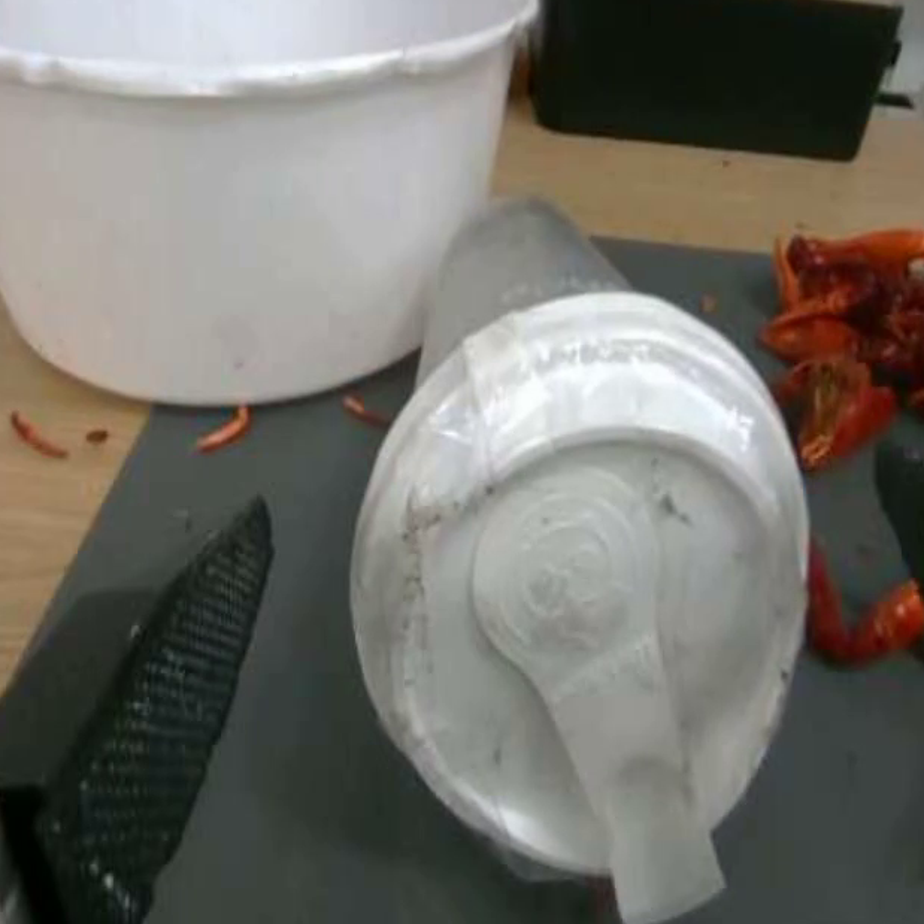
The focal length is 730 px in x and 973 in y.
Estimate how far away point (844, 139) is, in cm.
49.3
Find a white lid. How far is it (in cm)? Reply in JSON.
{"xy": [594, 450], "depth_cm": 11.1}
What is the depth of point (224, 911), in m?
0.14
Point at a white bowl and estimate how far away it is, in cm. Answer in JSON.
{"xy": [217, 126], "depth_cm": 18.2}
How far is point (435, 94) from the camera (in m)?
0.21
